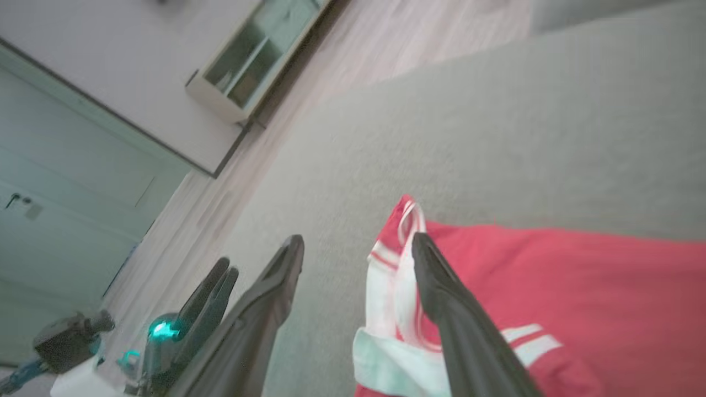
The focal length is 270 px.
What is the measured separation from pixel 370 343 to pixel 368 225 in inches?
5.55

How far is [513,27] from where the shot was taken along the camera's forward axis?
0.89m

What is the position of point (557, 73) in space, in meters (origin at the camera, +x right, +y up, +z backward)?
(0.190, 0.138, -0.246)

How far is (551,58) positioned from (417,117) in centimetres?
14.6

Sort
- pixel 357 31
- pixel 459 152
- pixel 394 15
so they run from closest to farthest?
1. pixel 459 152
2. pixel 394 15
3. pixel 357 31

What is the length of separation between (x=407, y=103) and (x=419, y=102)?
2.2cm

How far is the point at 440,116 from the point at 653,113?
0.18 m

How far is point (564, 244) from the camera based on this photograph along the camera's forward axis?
0.15 metres

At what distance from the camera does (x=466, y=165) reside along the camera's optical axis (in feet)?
0.82

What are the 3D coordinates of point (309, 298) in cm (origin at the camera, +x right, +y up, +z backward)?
(-5.0, -9.0, -30.9)

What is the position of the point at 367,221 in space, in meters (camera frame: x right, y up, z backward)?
(0.015, -0.001, -0.301)

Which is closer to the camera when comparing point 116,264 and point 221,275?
point 221,275

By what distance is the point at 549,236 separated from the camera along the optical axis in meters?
0.15

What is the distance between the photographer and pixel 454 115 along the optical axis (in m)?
0.30

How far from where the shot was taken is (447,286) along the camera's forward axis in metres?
0.08

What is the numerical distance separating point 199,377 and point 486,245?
16.9cm

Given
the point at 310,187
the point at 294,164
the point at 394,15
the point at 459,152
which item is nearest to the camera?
the point at 459,152

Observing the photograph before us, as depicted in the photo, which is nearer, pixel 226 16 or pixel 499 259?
pixel 499 259

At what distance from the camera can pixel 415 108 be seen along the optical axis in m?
0.36

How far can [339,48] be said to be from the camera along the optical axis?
79.63 inches

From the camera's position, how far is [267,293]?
77 mm

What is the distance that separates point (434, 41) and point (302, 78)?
130.5 centimetres

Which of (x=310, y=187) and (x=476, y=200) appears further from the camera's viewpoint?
(x=310, y=187)
